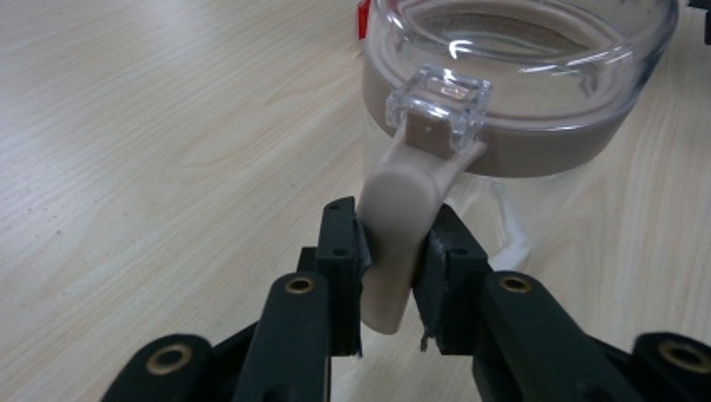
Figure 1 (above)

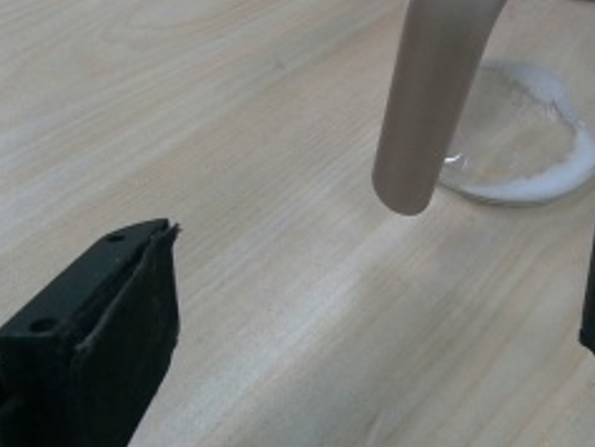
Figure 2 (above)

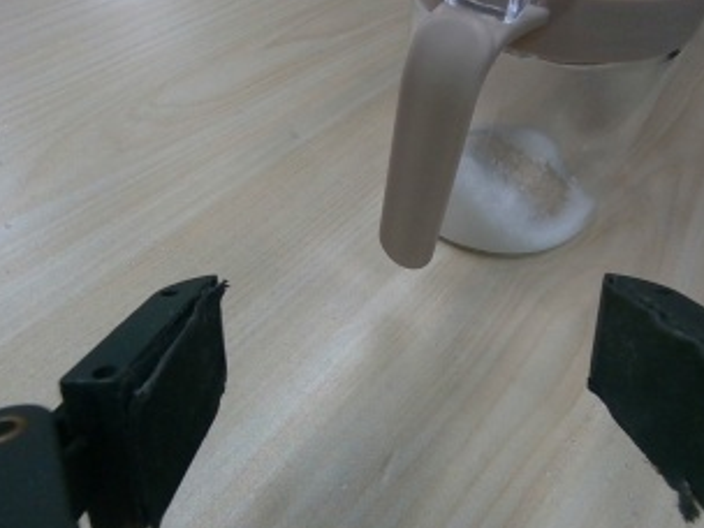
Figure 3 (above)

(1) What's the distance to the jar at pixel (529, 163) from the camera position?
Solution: 6.0 inches
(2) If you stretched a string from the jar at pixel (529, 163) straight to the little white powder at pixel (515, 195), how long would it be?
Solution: 0.5 inches
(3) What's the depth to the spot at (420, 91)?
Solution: 4.3 inches
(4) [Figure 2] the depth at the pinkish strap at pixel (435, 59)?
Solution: 4.3 inches
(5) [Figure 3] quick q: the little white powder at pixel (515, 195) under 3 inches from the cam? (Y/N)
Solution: N
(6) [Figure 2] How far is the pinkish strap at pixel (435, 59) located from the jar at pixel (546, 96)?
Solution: 2.5 inches
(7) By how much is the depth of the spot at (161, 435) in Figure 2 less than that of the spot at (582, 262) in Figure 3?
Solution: 1.8 inches
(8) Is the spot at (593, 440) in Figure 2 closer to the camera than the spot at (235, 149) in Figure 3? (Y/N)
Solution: Y
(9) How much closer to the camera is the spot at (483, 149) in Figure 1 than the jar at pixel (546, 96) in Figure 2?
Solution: 3.2 inches
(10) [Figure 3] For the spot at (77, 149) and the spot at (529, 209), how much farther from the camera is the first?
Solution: 1.6 inches
